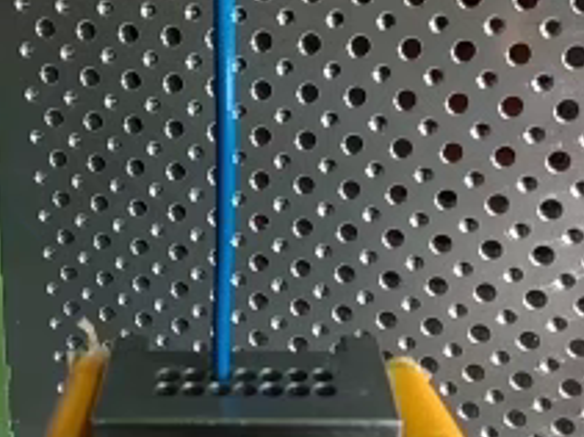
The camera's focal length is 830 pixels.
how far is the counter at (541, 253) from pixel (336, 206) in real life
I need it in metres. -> Just about 0.087 m.
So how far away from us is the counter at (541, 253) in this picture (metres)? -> Approximately 0.358 m.
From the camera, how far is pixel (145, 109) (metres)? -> 0.371 m from the camera.
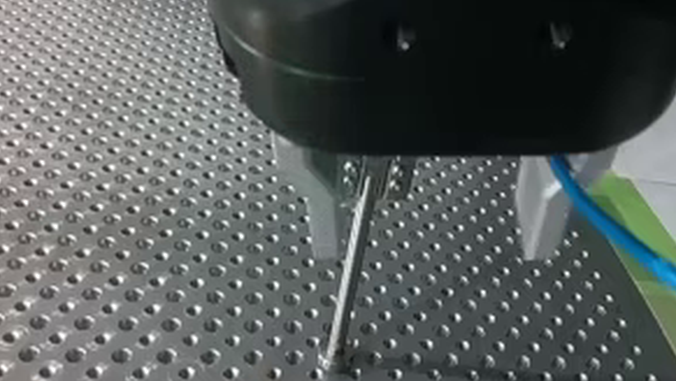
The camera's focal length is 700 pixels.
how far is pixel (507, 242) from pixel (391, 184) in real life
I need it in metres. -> Just about 0.189 m.
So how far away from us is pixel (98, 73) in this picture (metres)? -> Approximately 0.547 m.
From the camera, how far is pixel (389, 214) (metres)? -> 0.452 m from the camera.
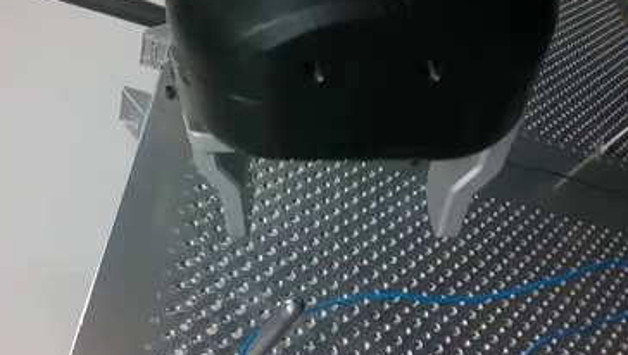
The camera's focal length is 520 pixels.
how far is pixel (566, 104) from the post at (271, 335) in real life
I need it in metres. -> Just about 0.655 m.
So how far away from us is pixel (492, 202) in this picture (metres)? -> Approximately 0.598 m.
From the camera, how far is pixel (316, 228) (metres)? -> 0.492 m from the camera.
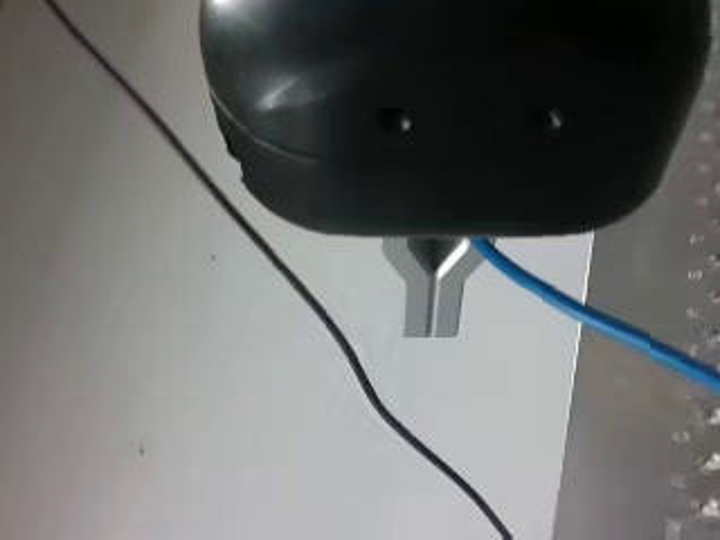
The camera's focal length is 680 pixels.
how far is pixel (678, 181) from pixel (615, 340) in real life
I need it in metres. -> Just about 0.093 m.
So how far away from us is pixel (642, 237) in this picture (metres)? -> Approximately 0.347 m.
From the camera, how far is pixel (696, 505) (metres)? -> 0.284 m from the camera.
